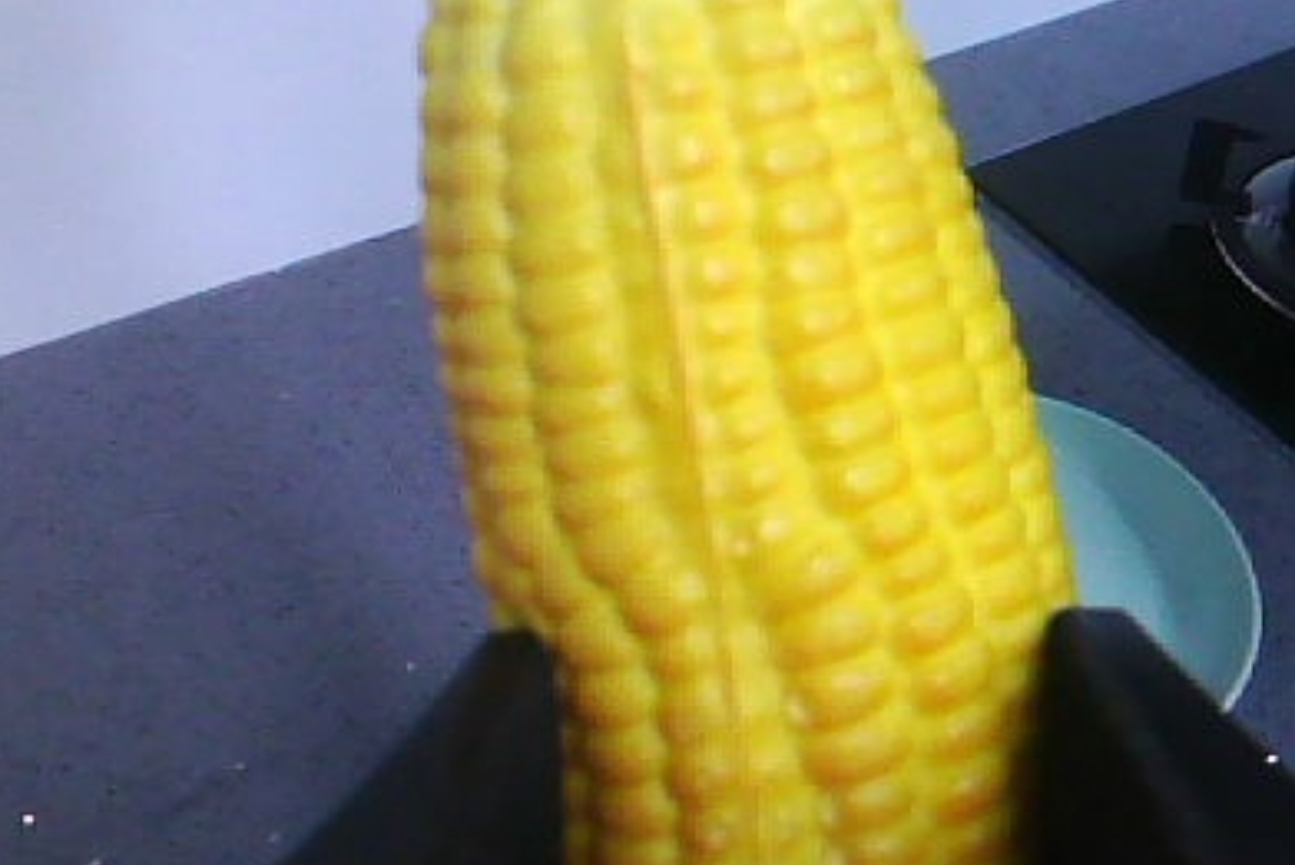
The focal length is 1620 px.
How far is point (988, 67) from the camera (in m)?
0.900
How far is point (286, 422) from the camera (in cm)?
66.8
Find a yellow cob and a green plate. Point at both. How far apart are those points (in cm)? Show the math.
Yellow cob: pixel (760, 478), depth ≈ 10.7 cm
Green plate: pixel (1157, 551), depth ≈ 63.4 cm
Offset across the image ≈ 16.5 cm
Depth offset = 63.4 − 10.7 = 52.7 cm
Straight-line distance = √(offset across the image² + depth offset²) = √(16.5² + 52.7²) = 55.2 cm
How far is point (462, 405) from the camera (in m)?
0.114
